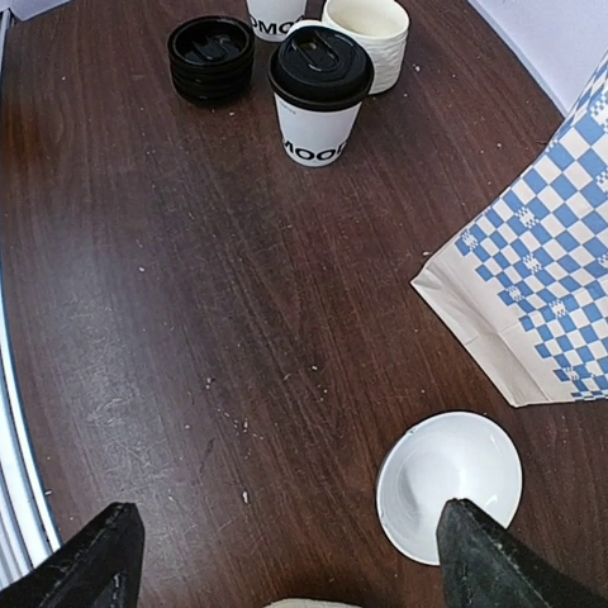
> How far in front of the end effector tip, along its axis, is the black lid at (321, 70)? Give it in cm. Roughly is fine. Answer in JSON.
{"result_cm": 29}
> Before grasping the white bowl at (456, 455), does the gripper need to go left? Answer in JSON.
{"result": false}
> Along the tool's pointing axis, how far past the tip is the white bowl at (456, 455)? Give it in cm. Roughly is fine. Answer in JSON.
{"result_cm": 18}
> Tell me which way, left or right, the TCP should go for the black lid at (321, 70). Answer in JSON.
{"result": "right"}
